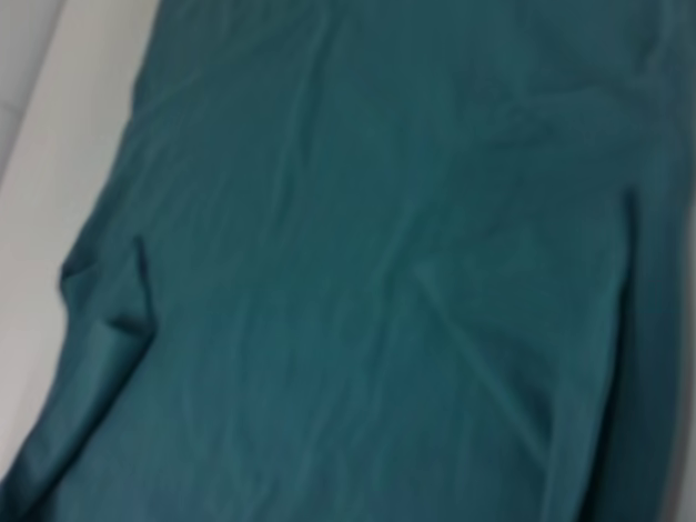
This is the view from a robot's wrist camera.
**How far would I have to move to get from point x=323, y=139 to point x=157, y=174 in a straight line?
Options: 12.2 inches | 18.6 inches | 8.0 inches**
8.0 inches

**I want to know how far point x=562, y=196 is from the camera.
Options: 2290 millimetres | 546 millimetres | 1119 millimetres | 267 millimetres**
267 millimetres

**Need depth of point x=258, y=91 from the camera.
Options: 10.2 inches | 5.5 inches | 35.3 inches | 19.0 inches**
19.0 inches

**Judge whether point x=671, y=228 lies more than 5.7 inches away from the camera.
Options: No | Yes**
Yes

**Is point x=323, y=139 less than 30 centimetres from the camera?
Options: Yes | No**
No

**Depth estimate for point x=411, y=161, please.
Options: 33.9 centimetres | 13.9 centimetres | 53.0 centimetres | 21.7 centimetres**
33.9 centimetres

